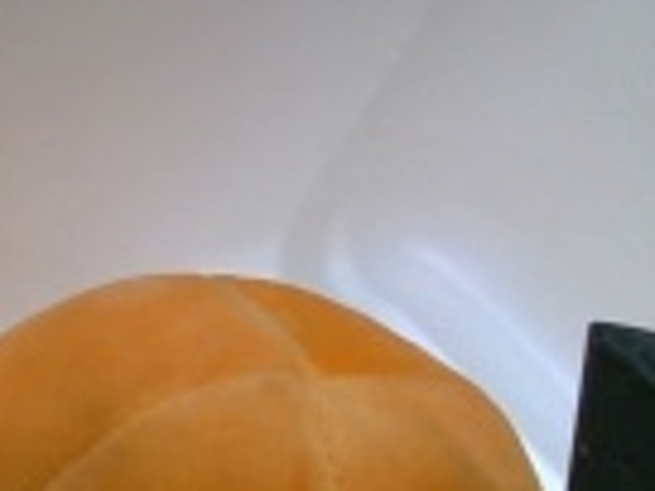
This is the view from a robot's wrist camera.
### Tell me which of the spot at <98, 334> and the spot at <185, 238> sits nearer to the lens.
(A) the spot at <98, 334>
(B) the spot at <185, 238>
A

### Quick one: depth of the spot at <585, 117>?
(A) 10.6 in
(B) 5.8 in
A

### Depth-wise, the spot at <315, 262> or the spot at <170, 450>: which comes first?
(A) the spot at <315, 262>
(B) the spot at <170, 450>
B

### How far away does the spot at <479, 223> sit from the point where this was shot?
(A) 11.5 in
(B) 22.1 in
A

